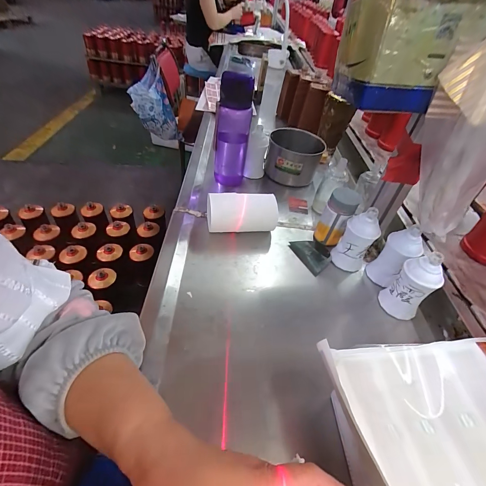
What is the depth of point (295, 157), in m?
0.664
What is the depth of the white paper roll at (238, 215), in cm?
54.3
